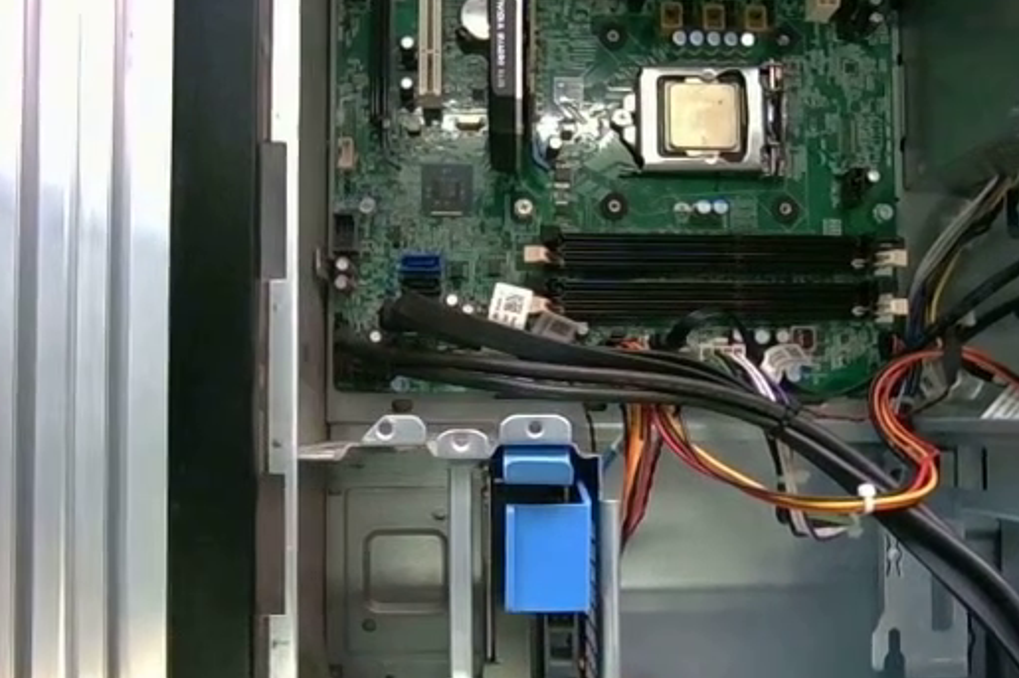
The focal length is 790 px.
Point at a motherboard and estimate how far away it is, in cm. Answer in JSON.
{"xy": [614, 127], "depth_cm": 33.8}
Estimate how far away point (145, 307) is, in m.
0.342
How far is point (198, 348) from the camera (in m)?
0.171
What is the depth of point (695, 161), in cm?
33.5
